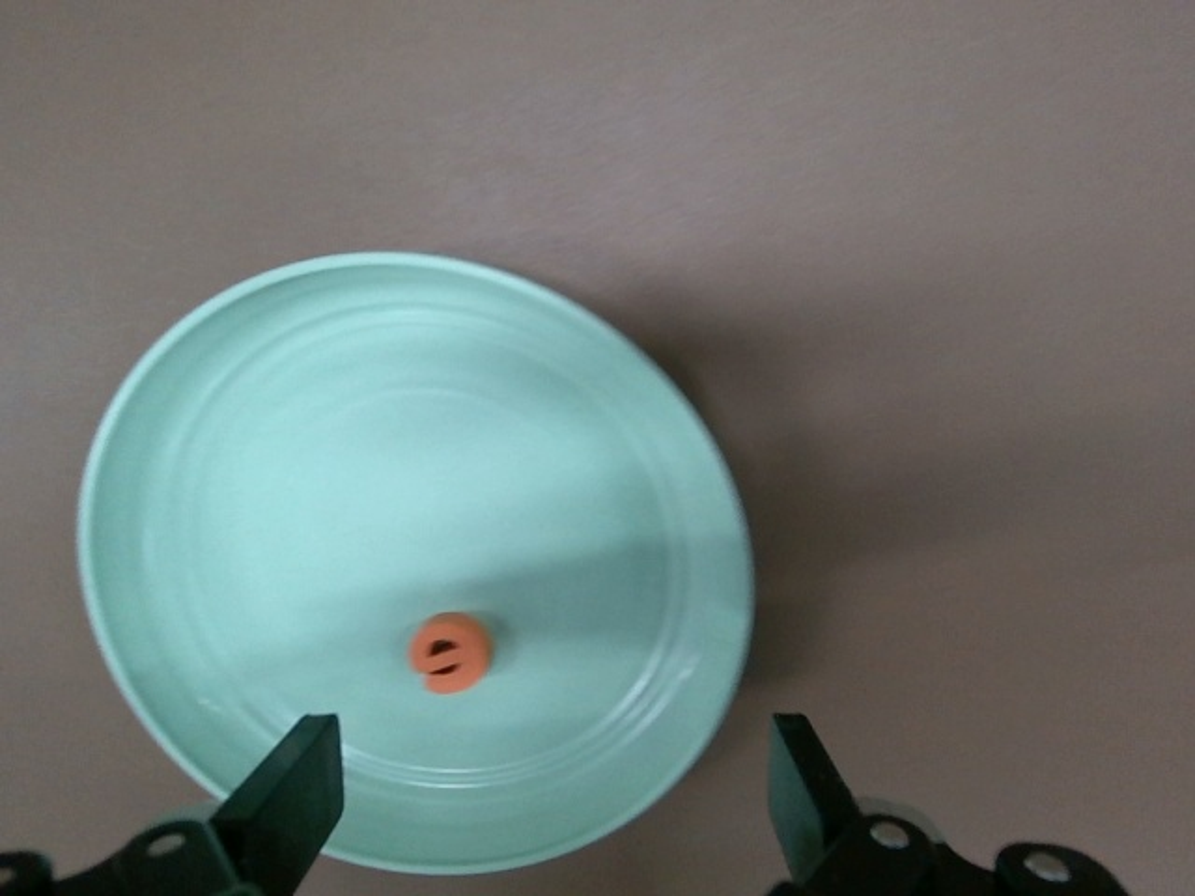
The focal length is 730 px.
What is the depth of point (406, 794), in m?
0.24
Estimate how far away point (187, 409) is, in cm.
20.8
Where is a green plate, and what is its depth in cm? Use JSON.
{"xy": [411, 467], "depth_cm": 21.8}
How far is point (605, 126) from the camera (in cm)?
19.8
